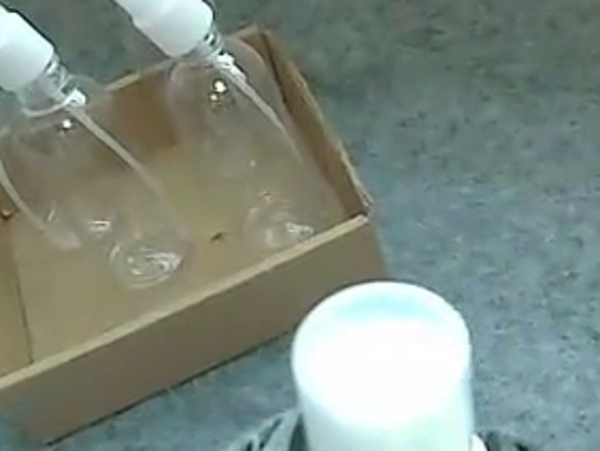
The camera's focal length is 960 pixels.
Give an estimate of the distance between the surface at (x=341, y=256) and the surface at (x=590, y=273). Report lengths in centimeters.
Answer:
About 9.7 centimetres.
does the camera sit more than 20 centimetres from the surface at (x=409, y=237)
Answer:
Yes.
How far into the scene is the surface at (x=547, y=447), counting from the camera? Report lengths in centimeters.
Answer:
About 32.2 centimetres.
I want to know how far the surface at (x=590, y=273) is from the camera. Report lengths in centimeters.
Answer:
About 36.3 centimetres.
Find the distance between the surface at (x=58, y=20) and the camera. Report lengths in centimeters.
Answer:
About 58.8 centimetres.
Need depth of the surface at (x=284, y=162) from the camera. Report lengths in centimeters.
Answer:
About 41.2 centimetres.
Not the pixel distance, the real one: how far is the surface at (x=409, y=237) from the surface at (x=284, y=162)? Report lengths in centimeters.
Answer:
About 6.2 centimetres.
